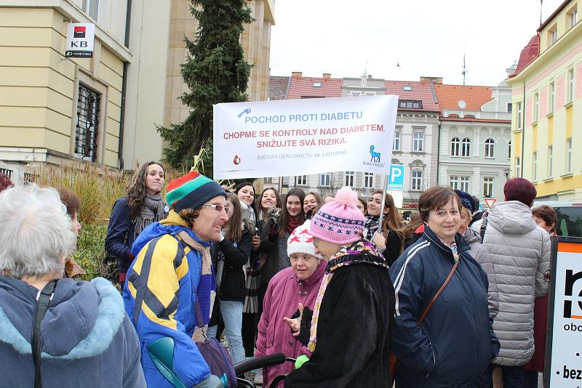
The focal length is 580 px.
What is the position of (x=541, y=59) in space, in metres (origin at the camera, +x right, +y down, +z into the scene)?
(14.73, -7.93, 33.81)

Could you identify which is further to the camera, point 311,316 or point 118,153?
point 118,153

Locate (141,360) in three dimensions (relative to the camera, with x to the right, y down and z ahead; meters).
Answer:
(-0.71, 0.79, 2.73)

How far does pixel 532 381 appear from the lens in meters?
4.71

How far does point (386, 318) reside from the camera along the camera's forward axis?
2912 millimetres

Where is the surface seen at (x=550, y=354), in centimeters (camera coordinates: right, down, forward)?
(169, 104, 374)

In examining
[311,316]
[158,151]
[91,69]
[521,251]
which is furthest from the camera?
[158,151]

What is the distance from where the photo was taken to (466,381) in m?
3.32

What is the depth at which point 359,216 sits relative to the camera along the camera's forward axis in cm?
310

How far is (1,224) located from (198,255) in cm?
125

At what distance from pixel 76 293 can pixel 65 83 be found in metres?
14.1

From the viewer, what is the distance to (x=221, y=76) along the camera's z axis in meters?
16.5

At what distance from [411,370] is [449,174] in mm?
60789

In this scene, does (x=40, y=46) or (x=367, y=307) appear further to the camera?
(x=40, y=46)

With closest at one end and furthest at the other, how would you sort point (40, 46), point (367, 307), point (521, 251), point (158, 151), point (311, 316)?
point (367, 307), point (311, 316), point (521, 251), point (40, 46), point (158, 151)

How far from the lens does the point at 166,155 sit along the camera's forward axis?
17609mm

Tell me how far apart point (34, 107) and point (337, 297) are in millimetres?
13022

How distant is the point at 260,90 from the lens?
31672mm

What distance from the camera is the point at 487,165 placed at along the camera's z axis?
6188 centimetres

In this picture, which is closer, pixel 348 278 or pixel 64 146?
pixel 348 278

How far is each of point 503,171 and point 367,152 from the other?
198 ft

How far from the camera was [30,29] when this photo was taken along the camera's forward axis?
13742mm

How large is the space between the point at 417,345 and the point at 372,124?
2.77 meters
